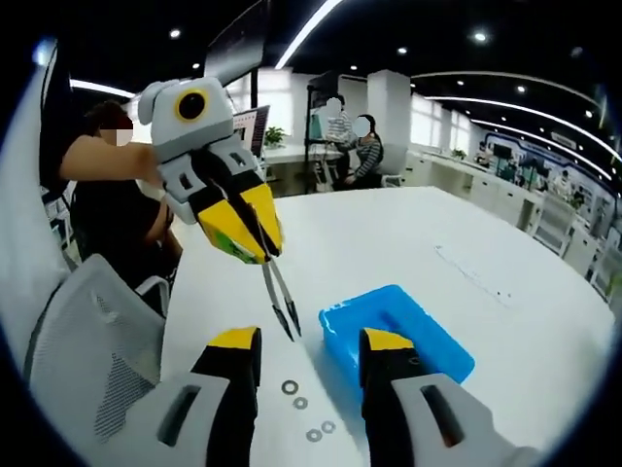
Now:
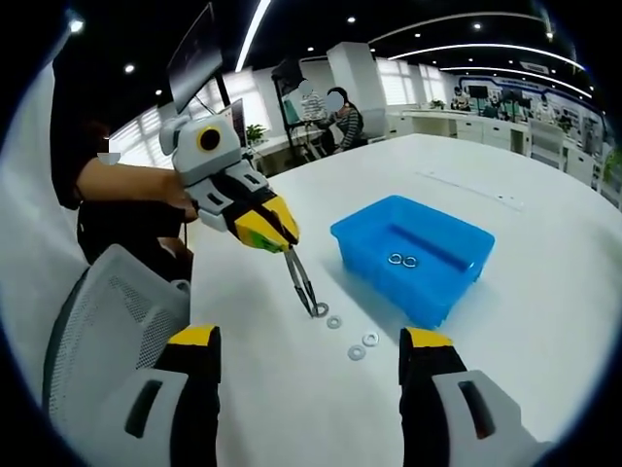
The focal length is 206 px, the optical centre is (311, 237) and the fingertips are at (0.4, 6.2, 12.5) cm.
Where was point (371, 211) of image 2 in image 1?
[366, 300]
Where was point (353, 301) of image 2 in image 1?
[323, 387]
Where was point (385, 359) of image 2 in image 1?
[338, 444]
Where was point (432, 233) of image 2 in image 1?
[420, 337]
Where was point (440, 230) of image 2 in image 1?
[428, 338]
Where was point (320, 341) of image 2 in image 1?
[283, 417]
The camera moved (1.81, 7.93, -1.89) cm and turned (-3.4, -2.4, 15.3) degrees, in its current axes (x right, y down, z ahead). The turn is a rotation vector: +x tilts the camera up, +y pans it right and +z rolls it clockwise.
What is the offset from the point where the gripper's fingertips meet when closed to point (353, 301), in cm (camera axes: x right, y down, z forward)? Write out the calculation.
Match in image 1: (323, 387)
Lens distortion: too large to triangulate
Estimated depth ≈ 21.6 cm
Right of the camera ≈ 4.6 cm
Down from the camera ≈ 7.0 cm
Offset = (right, down, depth) − fingertips = (4.6, 7.0, 21.6) − (0.4, 6.2, 12.5) = (4.2, 0.8, 9.1) cm
Between the fingers? no
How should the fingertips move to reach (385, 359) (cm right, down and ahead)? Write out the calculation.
Match in image 1: (338, 444)
Lens distortion: too large to triangulate
Estimated depth ≈ 15.0 cm
Right of the camera ≈ 6.5 cm
Down from the camera ≈ 10.7 cm
Offset = (right, down, depth) − fingertips = (6.5, 10.7, 15.0) − (0.4, 6.2, 12.5) = (6.1, 4.5, 2.5) cm
Between the fingers? no
